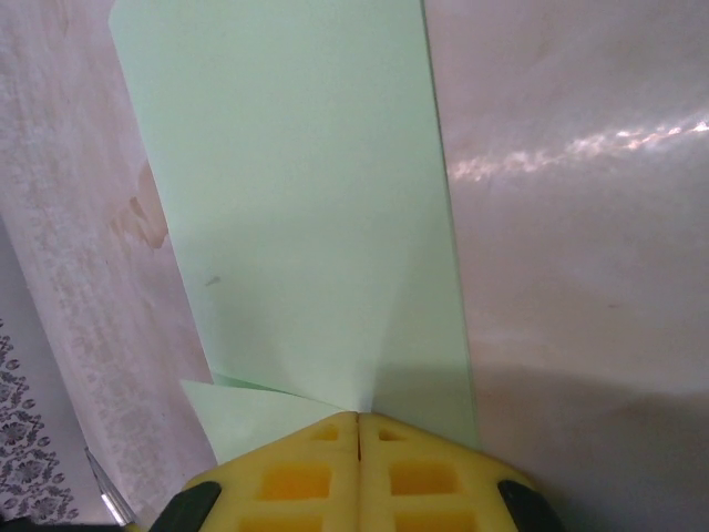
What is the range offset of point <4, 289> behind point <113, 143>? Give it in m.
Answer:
0.408 meters
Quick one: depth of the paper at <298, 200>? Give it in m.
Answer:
0.086 meters
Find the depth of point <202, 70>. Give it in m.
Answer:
0.098 meters
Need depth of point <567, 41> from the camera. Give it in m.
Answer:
0.045 meters
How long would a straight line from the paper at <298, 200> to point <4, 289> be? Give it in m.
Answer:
0.655 meters
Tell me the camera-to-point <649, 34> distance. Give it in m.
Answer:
0.040 meters
